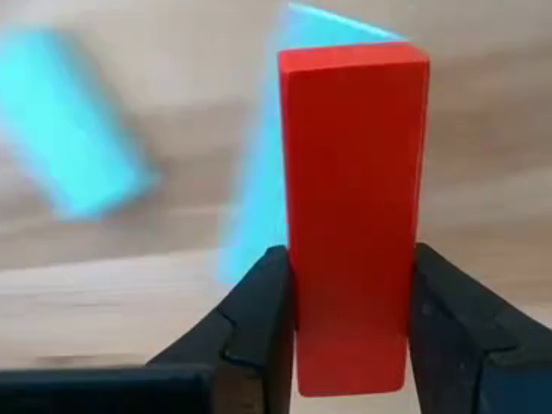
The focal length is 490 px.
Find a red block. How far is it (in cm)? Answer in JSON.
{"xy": [352, 212], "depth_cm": 8.6}
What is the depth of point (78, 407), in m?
0.036
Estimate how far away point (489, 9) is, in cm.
14.6
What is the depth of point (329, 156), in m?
0.082
